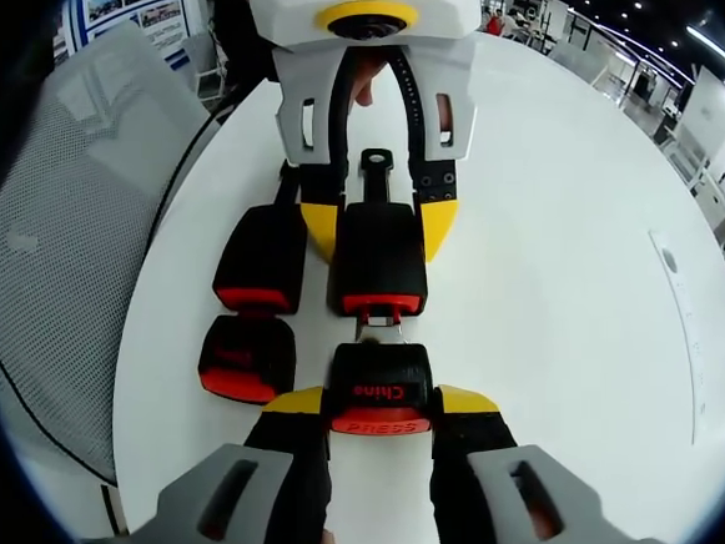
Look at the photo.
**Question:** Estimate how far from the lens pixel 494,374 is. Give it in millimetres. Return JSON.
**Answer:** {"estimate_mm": 136}

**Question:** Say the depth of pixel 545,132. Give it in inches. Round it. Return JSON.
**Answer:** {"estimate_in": 12}

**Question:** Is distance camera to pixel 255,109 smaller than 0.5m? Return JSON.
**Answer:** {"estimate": true}

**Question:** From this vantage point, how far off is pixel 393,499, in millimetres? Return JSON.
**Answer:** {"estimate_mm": 102}

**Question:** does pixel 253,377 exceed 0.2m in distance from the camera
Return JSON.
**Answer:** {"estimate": false}

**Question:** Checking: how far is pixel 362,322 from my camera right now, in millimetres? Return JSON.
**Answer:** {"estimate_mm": 139}

